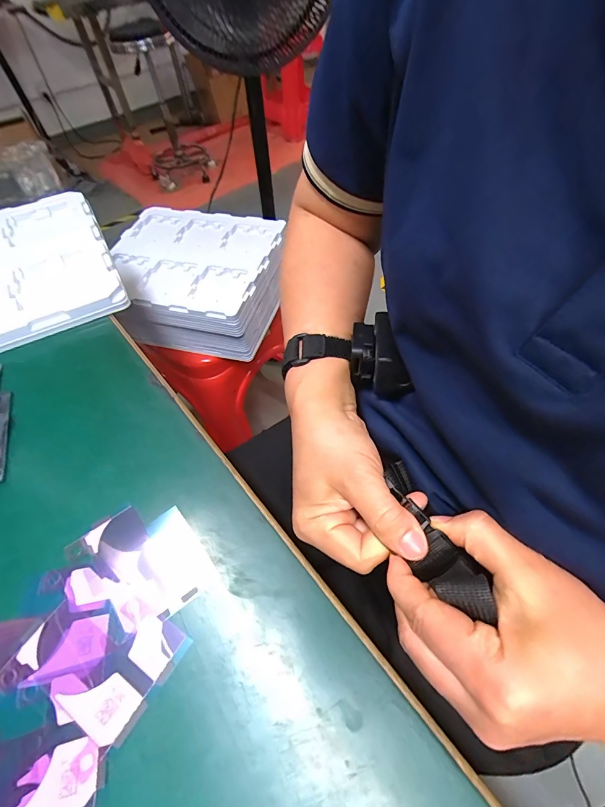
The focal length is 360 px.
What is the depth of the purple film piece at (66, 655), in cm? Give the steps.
Opposite edges: (18, 686), (108, 615)
True span ≈ 6.5 cm
Span in the image = √((108 − 18)² + (686 − 615)²) = 115 px
Depth = focal length × true span ÷ span in the image = 360 × 6.5 ÷ 115 = 20.3 cm
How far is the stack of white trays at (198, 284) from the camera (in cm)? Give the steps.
Opposite edges: (110, 251), (281, 251)
True span ≈ 34.9 cm
Span in the image = 281 − 110 = 171 px
Depth = focal length × true span ÷ span in the image = 360 × 34.9 ÷ 171 = 73.5 cm
